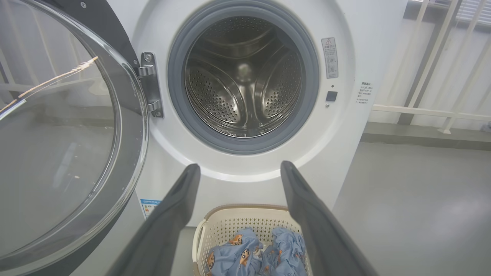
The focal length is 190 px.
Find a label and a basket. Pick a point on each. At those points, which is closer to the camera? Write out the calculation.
Label: pixel (328, 41), depth: about 38.3 cm
Basket: pixel (231, 217), depth: about 56.8 cm
Compare the depths: 38.3 < 56.8
Closer: label
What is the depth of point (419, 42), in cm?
120.9
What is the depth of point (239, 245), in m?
0.489
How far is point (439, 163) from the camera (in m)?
1.144
